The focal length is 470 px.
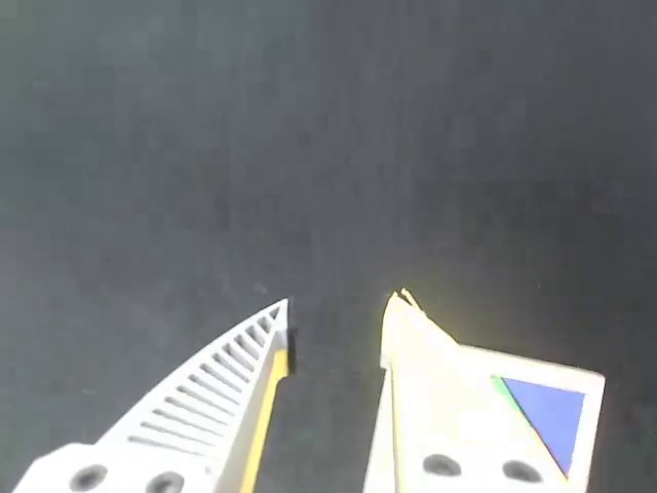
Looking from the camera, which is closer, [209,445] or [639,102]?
[209,445]

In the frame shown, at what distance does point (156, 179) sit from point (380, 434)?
18.9 centimetres

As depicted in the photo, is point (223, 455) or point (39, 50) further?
point (39, 50)

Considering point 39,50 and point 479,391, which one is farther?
point 39,50

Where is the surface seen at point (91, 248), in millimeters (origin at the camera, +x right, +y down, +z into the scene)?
(-125, 4, 261)

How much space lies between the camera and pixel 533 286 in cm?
25.7

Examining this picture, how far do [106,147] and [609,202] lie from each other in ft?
0.90

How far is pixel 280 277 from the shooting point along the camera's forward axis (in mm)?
261

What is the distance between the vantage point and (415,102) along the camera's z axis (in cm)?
25.7

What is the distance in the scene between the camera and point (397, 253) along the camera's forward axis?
0.26 meters

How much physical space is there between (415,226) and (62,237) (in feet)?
0.64

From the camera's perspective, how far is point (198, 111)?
25.5 cm

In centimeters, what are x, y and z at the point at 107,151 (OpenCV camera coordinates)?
(-11.5, -4.9, 25.7)

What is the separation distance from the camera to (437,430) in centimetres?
8.2

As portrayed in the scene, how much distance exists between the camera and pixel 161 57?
0.25 m

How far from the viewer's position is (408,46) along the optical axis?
0.26 meters

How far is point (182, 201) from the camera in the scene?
0.847 feet

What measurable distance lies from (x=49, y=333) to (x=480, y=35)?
29.0cm

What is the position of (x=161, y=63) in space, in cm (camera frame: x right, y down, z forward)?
(-8.4, -9.6, 25.4)

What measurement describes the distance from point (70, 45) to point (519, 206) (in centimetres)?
26.0

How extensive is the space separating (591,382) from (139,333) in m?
0.25
